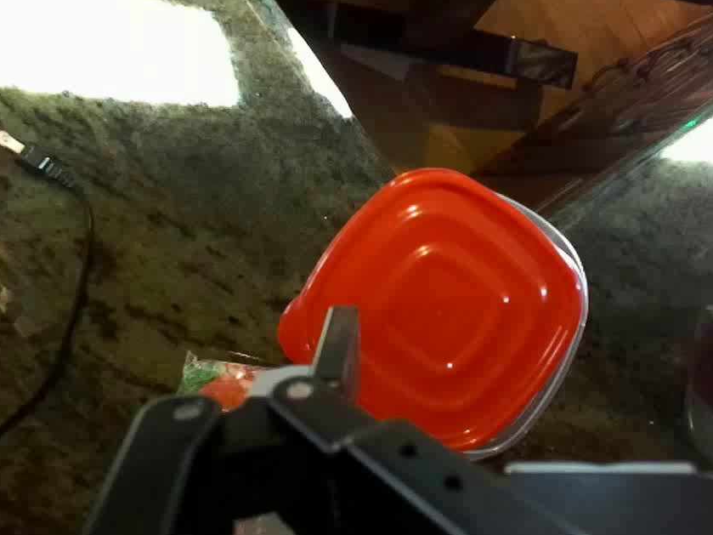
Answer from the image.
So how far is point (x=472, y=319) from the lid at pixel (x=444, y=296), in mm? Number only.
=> 24
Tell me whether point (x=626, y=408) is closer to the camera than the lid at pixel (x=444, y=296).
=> No
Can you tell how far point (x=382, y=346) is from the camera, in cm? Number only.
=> 37.9
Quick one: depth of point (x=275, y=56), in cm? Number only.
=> 44.5
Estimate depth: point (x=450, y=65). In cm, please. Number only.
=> 128.7
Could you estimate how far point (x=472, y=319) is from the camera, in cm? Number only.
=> 38.2
